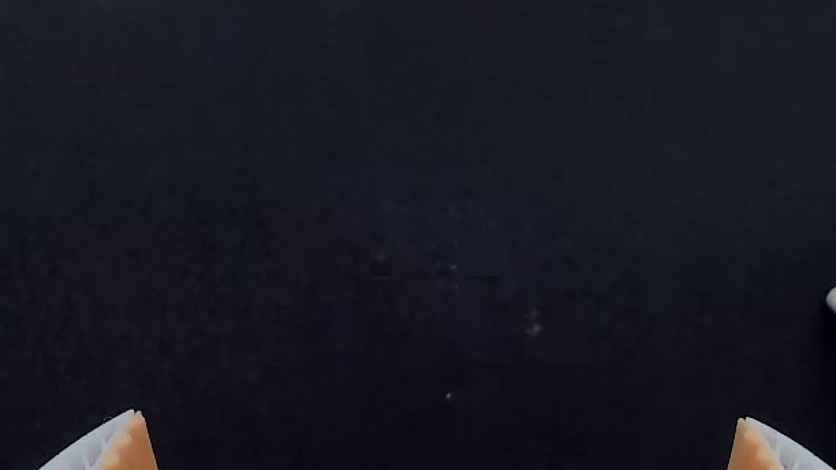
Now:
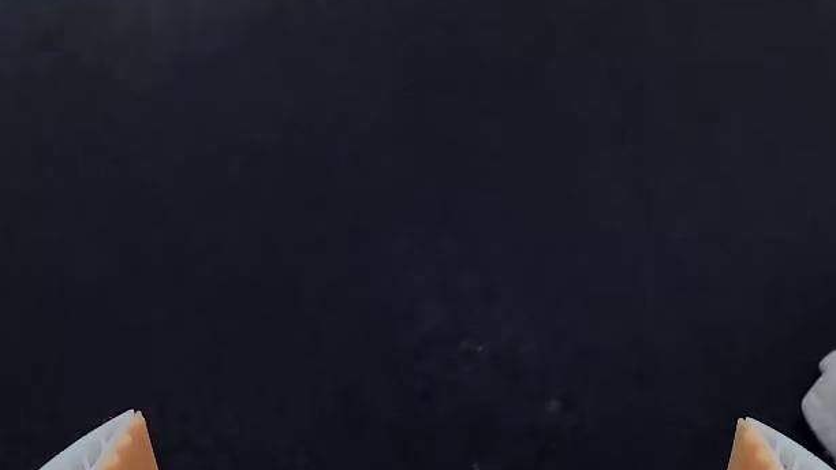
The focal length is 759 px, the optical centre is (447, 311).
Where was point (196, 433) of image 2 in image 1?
[145, 369]
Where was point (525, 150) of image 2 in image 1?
[505, 67]
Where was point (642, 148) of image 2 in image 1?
[630, 68]
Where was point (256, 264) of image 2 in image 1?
[213, 184]
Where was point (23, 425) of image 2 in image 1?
out of view
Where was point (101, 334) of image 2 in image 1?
[48, 263]
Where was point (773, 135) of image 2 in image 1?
[767, 64]
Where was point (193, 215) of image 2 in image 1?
[148, 134]
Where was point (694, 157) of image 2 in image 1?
[685, 80]
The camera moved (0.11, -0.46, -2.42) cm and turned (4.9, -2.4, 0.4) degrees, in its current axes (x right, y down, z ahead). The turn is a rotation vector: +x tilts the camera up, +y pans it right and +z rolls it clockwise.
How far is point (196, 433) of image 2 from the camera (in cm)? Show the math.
In image 1: (145, 369)
Lens distortion: too large to triangulate
Depth: about 24.7 cm
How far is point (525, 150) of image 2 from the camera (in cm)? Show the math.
In image 1: (505, 67)
Lens distortion: too large to triangulate
Depth: about 33.5 cm
